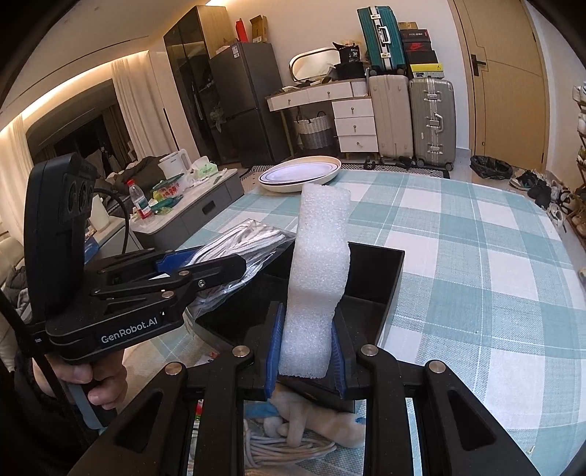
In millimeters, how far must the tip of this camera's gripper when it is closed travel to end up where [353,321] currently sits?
95

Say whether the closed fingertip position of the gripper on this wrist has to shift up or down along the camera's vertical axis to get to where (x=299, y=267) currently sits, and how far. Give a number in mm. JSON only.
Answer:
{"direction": "up", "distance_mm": 31}

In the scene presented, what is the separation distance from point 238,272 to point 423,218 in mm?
290

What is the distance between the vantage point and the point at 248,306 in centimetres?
24.4

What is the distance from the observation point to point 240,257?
15.7 cm

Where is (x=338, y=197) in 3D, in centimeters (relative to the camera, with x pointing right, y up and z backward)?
(1.6, 2.7, -10.4)

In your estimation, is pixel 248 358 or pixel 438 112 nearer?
pixel 248 358

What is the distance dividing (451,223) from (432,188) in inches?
4.94

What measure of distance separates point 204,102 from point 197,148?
29.73 inches

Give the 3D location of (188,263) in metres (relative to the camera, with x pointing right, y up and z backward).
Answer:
(-0.092, -0.007, -0.163)

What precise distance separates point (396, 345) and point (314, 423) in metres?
0.103

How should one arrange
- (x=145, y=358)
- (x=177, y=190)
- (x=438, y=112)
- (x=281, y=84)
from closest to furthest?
1. (x=145, y=358)
2. (x=177, y=190)
3. (x=438, y=112)
4. (x=281, y=84)

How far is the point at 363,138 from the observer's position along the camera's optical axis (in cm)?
165.3

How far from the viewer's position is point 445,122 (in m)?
1.184

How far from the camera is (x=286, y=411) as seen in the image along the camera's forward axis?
0.127 metres

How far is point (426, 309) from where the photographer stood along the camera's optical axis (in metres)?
0.199

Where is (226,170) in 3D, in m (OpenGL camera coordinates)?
(-0.430, 0.458, -1.128)

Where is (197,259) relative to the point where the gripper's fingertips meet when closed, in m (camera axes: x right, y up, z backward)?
(-0.085, 0.032, -0.036)

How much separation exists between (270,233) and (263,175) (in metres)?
0.397

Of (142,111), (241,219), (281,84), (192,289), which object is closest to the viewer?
(192,289)

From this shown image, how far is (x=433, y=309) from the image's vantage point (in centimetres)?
19.5

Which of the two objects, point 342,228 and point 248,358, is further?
point 342,228

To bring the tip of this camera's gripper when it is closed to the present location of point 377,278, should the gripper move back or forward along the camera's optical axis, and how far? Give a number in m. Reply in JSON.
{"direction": "forward", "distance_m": 0.062}

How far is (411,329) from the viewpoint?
18.6 cm

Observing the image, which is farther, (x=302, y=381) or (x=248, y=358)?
(x=302, y=381)

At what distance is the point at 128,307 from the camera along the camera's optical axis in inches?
3.28

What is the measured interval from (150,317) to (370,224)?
30.5 centimetres
